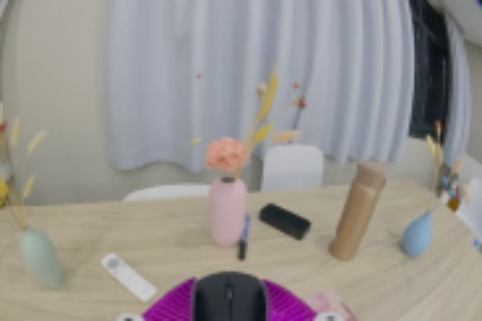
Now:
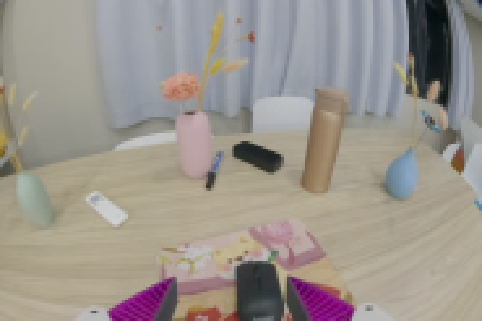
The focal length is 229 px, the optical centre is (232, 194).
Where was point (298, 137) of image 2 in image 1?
[317, 195]
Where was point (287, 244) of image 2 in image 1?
hidden
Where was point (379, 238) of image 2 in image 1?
[400, 300]
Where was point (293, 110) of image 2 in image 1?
[303, 161]
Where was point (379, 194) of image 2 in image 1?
[396, 254]
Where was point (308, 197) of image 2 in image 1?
[337, 265]
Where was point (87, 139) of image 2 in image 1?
[88, 176]
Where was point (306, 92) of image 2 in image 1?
[315, 141]
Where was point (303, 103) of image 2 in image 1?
[313, 153]
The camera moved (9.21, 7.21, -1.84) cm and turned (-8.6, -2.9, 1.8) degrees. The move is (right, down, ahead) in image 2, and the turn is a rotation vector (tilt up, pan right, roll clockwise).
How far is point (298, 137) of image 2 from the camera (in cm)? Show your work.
In image 1: (317, 195)
Lens distortion: small
Without the rotation = (317, 195) rotated by (8.6, 2.9, -1.8) degrees = (331, 157)
Parallax in x = 331 − 298 = 33 px
Pixels from centre = 331 − 232 = 99 px
Depth = (focal length × move right − pixels from centre × move ahead) / parallax = (229 × 9.21 − 99 × (-1.84)) / 33 = (2109.09 − (-182.16)) / 33 = 2291.25 / 33 = 69.4 cm
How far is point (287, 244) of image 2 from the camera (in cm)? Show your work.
In image 1: hidden, so can't triangulate
Depth ≈ 35.9 cm
